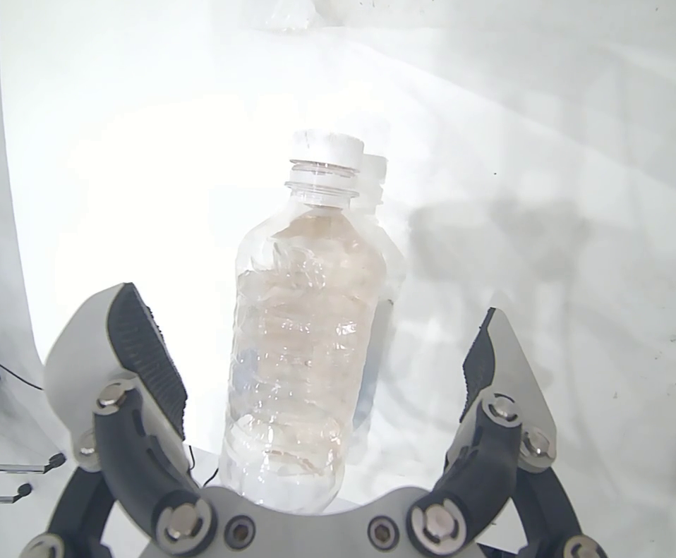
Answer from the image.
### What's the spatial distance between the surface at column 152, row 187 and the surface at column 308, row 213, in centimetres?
about 12.5 centimetres

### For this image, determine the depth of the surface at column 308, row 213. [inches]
about 5.5 inches

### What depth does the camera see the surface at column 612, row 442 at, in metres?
about 0.166 metres

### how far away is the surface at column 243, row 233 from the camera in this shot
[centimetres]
about 19.4 centimetres

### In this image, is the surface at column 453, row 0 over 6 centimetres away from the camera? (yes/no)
yes

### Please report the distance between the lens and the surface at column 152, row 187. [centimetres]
about 20.3 centimetres

